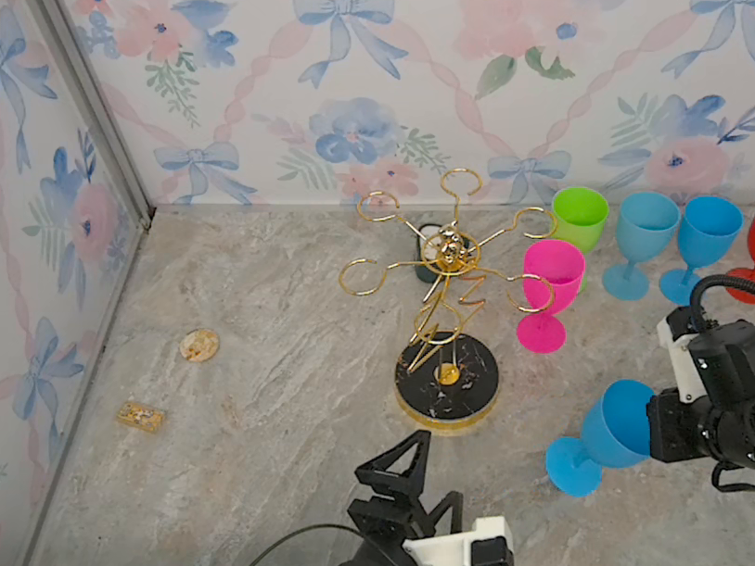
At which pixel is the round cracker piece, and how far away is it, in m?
(198, 345), 1.048 m
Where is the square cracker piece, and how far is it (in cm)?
(150, 420), 96.3 cm
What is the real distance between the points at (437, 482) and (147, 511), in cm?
37.6
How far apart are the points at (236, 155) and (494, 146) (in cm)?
44.3
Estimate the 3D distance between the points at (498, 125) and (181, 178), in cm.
56.1
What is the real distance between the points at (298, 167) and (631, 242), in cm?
57.5
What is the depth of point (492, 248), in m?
1.19
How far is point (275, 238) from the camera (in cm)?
119.3
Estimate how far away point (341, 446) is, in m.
0.95
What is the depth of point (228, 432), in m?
0.96
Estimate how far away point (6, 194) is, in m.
0.87
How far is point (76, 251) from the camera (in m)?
1.06
